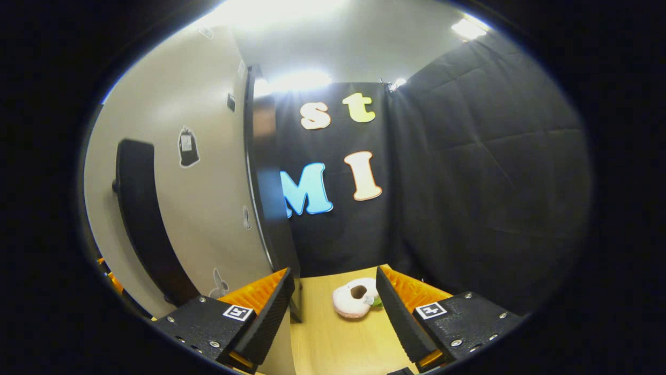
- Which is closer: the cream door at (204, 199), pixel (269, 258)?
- The cream door at (204, 199)
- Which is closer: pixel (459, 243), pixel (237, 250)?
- Pixel (237, 250)
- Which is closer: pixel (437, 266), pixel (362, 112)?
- Pixel (437, 266)
